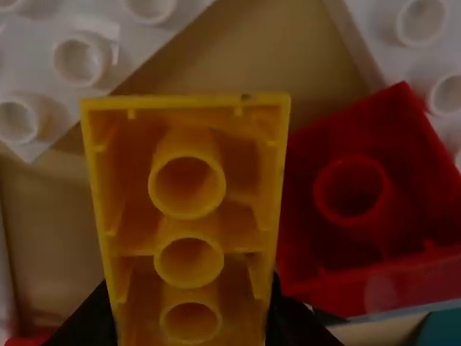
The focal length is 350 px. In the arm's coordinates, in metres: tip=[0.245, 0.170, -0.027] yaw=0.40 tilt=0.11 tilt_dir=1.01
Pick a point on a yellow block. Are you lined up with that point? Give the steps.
Yellow block: pixel (190, 208)
Spot straight below the gripper: (190, 284)
Gap right in the image ~ -0.001 m
Gap up in the image ~ 0.035 m
Image right, in the arm's axes = (cos(yaw), sin(yaw)) = (cos(0.40), sin(0.40)) = (0.921, 0.389)
Image up, in the arm's axes = (-sin(yaw), cos(yaw)) = (-0.389, 0.921)
Move = gap right * image right + gap up * image up = -0.001 * (0.921, 0.389) + 0.035 * (-0.389, 0.921) = (-0.015, 0.032) m
Goal = tip + move = (0.245, 0.170) + (-0.015, 0.032) = (0.230, 0.202) m
Distance to move = sqrt((-0.015)**2 + 0.032**2) = 0.035 m
Lined up (within 0.02 m)? 0.035 >= 0.02, so no
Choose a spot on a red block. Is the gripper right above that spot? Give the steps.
Red block: pixel (359, 200)
Spot straight below the gripper: (190, 284)
Gap right in the image ~ 0.034 m
Gap up in the image ~ 0.034 m
Image right, in the arm's axes = (cos(yaw), sin(yaw)) = (cos(0.40), sin(0.40)) = (0.921, 0.389)
Image up, in the arm's axes = (-sin(yaw), cos(yaw)) = (-0.389, 0.921)
Move = gap right * image right + gap up * image up = 0.034 * (0.921, 0.389) + 0.034 * (-0.389, 0.921) = (0.018, 0.045) m
Goal = tip + move = (0.245, 0.170) + (0.018, 0.045) = (0.263, 0.215) m
Distance to move = sqrt(0.018**2 + 0.045**2) = 0.048 m
Lined up (within 0.02 m)? 0.048 >= 0.02, so no
